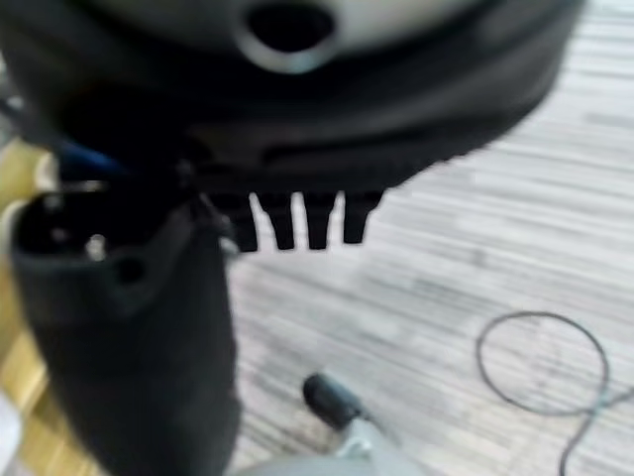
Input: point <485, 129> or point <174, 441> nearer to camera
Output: Point <485, 129>
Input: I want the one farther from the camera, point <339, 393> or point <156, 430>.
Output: Point <339, 393>
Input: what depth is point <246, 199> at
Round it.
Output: 9 centimetres
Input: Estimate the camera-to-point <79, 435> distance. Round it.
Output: 7 centimetres
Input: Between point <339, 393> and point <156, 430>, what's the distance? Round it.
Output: 48 centimetres
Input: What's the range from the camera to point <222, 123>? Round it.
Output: 5 centimetres
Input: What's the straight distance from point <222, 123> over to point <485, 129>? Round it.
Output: 5 centimetres
